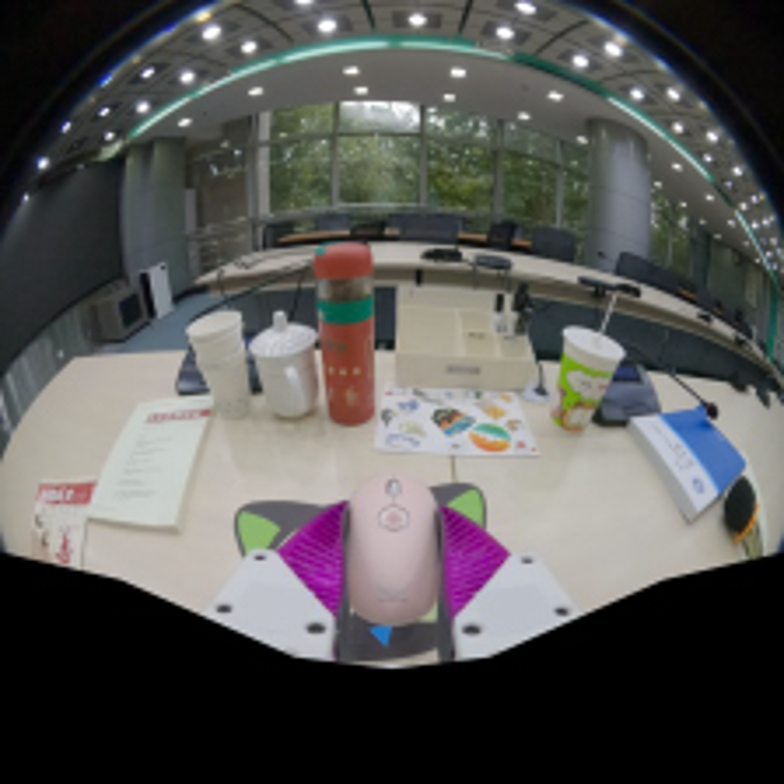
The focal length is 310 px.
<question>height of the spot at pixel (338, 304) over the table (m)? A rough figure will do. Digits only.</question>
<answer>0.16</answer>
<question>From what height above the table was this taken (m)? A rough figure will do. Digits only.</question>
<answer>0.26</answer>
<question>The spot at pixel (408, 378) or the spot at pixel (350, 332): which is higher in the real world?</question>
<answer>spot at pixel (350, 332)</answer>
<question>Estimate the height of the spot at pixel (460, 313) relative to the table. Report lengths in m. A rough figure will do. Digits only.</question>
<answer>0.09</answer>
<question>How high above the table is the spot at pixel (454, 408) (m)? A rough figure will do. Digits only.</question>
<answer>0.00</answer>
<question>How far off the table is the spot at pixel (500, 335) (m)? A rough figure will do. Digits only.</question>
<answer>0.07</answer>
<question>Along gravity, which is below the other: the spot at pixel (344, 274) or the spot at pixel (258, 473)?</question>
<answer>spot at pixel (258, 473)</answer>
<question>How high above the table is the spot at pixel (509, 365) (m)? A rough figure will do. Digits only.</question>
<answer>0.04</answer>
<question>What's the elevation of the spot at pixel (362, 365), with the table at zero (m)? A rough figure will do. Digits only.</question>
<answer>0.08</answer>
